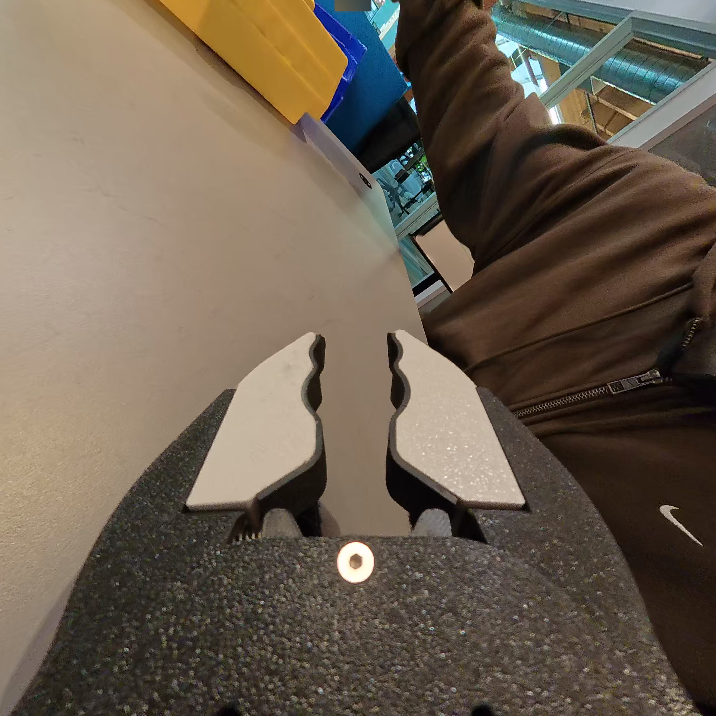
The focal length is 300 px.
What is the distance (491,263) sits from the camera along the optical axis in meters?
0.42

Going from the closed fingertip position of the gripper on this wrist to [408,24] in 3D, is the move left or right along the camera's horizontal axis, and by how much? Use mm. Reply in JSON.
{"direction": "right", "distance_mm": 64}

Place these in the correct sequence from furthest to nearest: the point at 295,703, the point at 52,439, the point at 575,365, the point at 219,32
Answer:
1. the point at 219,32
2. the point at 575,365
3. the point at 52,439
4. the point at 295,703

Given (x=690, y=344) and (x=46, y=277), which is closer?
(x=46, y=277)

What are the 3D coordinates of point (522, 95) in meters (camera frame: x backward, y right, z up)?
(-0.390, 0.214, 0.341)

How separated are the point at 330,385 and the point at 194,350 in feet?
0.31

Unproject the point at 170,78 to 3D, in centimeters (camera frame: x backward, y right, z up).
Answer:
(-26.2, -16.3, 24.4)

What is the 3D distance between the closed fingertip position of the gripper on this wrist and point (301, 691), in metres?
0.12

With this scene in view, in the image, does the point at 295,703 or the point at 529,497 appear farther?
the point at 529,497

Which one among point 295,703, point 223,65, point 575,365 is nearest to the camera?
point 295,703

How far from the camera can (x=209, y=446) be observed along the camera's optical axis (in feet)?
0.24

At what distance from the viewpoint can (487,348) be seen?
1.189 feet

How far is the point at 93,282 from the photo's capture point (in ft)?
0.44

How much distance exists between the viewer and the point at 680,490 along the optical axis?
0.722 ft

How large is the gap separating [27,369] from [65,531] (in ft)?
0.19

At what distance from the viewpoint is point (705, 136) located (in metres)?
1.78

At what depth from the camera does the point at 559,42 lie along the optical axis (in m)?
3.42

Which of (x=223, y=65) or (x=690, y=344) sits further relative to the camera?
(x=223, y=65)

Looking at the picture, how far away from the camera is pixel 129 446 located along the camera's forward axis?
4.53 inches

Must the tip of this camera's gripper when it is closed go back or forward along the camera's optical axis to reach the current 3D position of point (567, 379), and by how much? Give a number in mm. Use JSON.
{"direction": "forward", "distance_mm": 151}

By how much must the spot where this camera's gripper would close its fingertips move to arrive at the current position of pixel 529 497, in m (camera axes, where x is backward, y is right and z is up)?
(0.081, 0.037, -0.039)

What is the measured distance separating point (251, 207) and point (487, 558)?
0.28 m

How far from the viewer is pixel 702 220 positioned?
0.908ft

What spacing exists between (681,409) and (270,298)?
0.32 m

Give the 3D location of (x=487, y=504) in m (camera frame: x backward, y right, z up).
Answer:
(-0.062, 0.027, -0.030)

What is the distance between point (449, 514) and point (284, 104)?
510mm

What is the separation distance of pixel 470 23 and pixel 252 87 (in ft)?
0.91
